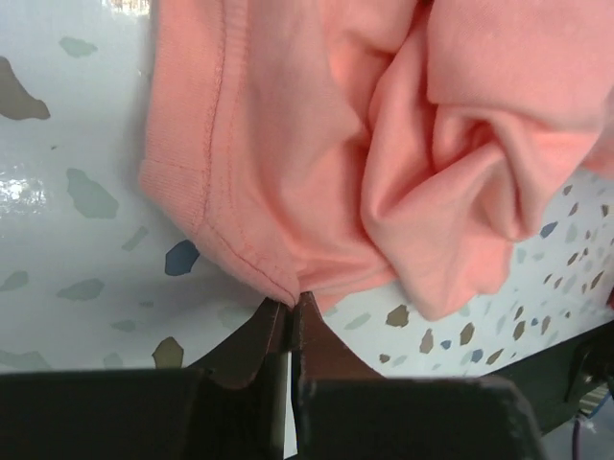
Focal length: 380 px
Farther one, the spot at 418,297 or the spot at 444,201? -> the spot at 418,297
What distance is the spot at 544,169 from the camera at? -> 134 mm
How far is the spot at 75,18 from where the picture was taken? -> 103 mm
